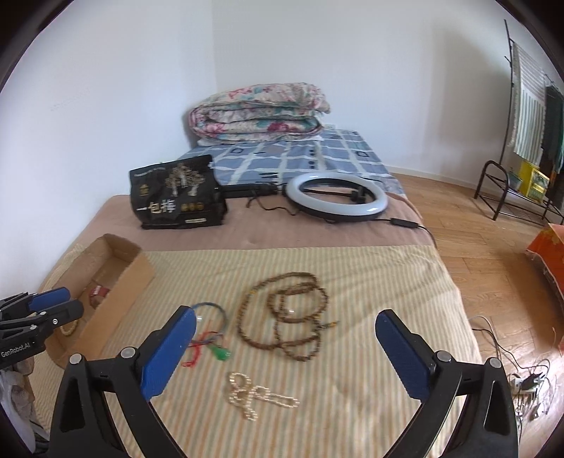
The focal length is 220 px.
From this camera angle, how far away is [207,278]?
1.108ft

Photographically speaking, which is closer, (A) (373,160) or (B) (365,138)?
(A) (373,160)

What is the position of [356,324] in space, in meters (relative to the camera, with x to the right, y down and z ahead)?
(0.097, 0.106, 0.265)

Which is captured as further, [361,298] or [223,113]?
[223,113]

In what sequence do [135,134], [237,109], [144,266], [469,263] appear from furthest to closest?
[237,109], [469,263], [135,134], [144,266]

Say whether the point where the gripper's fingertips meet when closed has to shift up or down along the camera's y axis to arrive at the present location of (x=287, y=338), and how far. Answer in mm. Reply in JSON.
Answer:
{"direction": "down", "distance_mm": 82}

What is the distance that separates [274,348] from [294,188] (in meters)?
0.363

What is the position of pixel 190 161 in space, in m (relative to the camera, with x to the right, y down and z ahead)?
(-0.190, -0.171, 0.392)

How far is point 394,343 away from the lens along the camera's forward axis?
80mm

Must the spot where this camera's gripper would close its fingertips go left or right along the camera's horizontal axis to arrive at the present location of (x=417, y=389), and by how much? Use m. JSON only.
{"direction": "right", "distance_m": 0.049}

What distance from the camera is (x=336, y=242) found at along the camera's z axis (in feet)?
1.309

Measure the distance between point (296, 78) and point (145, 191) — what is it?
133.0 cm

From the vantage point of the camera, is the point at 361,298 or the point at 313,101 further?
the point at 313,101

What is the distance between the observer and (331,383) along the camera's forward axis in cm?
21.0

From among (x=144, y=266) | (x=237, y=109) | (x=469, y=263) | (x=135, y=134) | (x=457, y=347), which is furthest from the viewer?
(x=237, y=109)

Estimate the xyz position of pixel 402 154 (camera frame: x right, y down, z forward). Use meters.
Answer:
(0.919, -0.702, 1.404)

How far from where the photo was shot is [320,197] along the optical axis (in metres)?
0.520

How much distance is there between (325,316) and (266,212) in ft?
0.941

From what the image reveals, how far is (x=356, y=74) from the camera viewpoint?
108.1 cm

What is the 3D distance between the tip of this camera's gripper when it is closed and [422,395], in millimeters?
93

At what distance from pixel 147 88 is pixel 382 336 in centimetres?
112.8

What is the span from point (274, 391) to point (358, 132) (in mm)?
1492

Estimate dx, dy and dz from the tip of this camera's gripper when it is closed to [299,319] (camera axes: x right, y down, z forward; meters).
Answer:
(0.020, 0.061, 0.146)

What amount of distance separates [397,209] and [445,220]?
0.866 meters

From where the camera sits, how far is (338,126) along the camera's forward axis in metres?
1.365

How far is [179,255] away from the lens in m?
0.381

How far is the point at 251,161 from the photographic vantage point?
80.7cm
